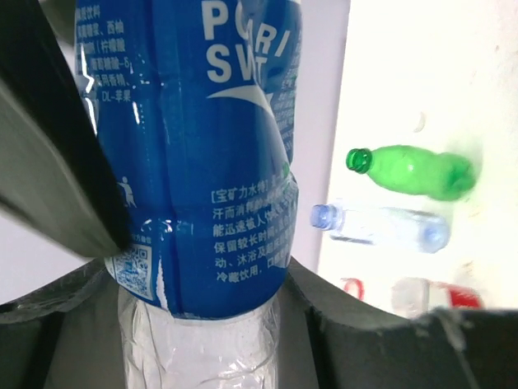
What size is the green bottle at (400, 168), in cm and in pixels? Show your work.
Actual size ≈ 16.4 cm
Edge pixels: (346, 159), (475, 182)
Size in pixels = sqrt((475 - 346)^2 + (182 - 159)^2) = 131 px
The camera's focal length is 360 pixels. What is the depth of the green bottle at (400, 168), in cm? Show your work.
Distance = focal length * actual size / size in pixels = 360 * 16.4 / 131 = 45.1 cm
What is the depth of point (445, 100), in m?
0.501
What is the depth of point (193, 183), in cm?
7.0
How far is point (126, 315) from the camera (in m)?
0.111
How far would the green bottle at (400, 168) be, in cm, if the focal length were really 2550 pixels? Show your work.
Distance = focal length * actual size / size in pixels = 2550 * 16.4 / 131 = 319.2 cm
